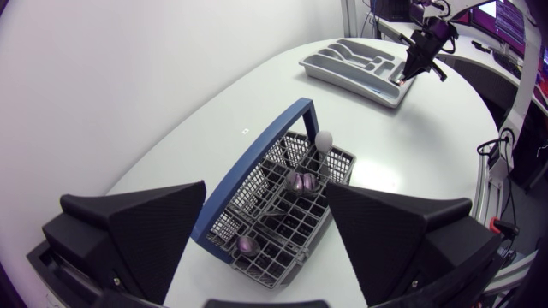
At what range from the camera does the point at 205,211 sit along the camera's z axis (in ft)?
0.53

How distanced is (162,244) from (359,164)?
15.71 inches

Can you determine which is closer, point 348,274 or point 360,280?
point 360,280

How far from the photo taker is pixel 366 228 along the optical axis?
0.225ft

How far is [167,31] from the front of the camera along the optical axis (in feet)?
1.63

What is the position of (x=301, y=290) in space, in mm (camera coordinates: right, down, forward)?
(60, 252, 248)

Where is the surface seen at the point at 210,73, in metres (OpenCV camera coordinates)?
(-0.210, -0.251, 0.682)

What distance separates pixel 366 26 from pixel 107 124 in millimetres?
1706

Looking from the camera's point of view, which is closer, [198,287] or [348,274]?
[348,274]

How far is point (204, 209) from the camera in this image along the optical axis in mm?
164

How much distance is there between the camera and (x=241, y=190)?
267 millimetres

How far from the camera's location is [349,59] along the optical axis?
666 millimetres

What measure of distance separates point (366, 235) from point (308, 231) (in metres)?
0.17

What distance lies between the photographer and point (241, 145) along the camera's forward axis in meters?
0.51

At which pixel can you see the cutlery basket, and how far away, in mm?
(282, 226), 232 mm

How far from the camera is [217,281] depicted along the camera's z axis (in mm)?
286

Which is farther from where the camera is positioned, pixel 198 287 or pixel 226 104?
pixel 226 104

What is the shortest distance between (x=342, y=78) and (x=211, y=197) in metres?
0.50
